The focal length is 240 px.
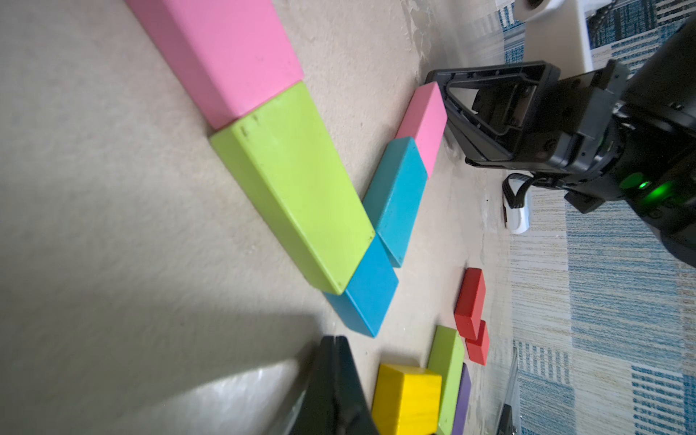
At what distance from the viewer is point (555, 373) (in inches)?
21.81

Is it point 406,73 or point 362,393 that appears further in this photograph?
point 406,73

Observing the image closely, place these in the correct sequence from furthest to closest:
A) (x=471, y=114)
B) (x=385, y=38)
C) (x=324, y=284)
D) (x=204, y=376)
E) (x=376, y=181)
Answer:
1. (x=471, y=114)
2. (x=385, y=38)
3. (x=376, y=181)
4. (x=324, y=284)
5. (x=204, y=376)

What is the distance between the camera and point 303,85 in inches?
2.80

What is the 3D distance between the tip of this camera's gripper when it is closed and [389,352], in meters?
0.049

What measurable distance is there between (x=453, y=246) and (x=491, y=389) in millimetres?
251

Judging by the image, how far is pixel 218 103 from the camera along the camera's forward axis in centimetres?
5.6

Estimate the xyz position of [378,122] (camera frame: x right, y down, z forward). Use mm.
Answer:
(21, -43, 125)

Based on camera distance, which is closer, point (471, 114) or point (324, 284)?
point (324, 284)

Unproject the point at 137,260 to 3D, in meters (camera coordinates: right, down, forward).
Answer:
(-0.041, 0.010, 0.050)

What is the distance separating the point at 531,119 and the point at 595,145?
0.038 metres

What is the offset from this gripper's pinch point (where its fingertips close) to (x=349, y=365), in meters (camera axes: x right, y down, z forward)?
(0.004, -0.005, -0.019)

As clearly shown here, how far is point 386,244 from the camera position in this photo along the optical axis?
3.89 inches

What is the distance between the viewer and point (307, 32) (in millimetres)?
89

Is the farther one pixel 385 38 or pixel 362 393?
pixel 385 38

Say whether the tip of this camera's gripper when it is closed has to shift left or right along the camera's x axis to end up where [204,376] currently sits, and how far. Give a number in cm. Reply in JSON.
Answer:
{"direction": "left", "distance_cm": 3.2}

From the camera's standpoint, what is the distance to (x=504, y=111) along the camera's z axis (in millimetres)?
180

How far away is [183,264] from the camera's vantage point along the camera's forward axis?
0.056 metres

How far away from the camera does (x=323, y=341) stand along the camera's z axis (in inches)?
3.46

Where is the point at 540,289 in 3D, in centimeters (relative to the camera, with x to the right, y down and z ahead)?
(48.1, 17.2, 57.2)

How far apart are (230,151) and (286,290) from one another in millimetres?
43

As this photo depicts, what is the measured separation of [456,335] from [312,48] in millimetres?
191

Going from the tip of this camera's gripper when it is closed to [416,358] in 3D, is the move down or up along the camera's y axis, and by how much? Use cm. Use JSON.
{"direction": "down", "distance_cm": 3.8}

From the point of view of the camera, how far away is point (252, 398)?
0.069 meters

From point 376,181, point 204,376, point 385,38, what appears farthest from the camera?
point 385,38

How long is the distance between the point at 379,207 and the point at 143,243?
0.250ft

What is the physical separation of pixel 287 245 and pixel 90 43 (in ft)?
0.194
